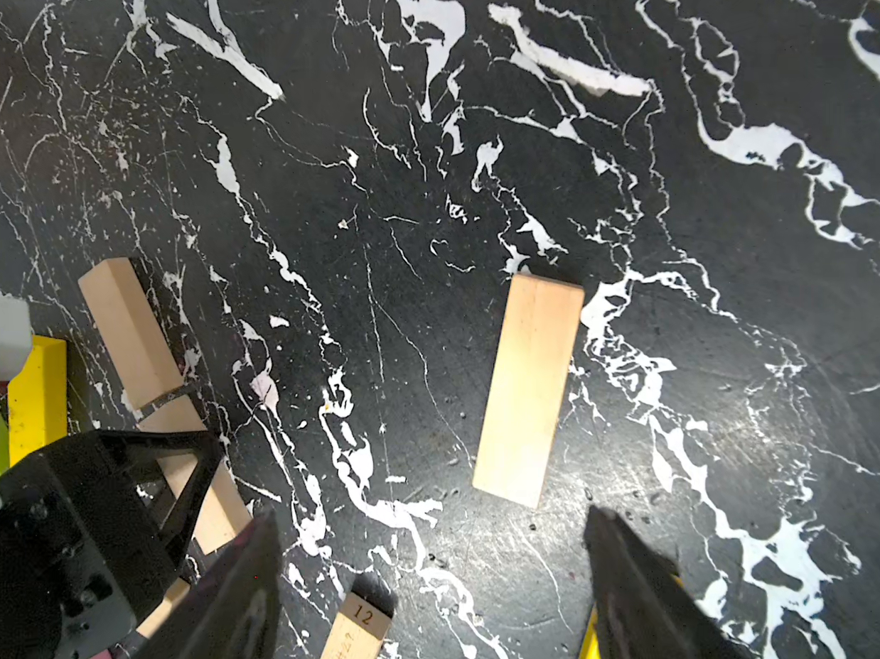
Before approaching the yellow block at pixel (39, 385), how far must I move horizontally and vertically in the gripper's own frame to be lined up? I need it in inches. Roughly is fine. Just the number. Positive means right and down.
-9, 4
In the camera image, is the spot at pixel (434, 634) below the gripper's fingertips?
yes
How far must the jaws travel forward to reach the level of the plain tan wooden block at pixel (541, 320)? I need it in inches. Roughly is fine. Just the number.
4
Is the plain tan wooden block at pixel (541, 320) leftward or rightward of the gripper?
right
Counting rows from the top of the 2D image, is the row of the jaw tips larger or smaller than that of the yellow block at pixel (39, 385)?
larger
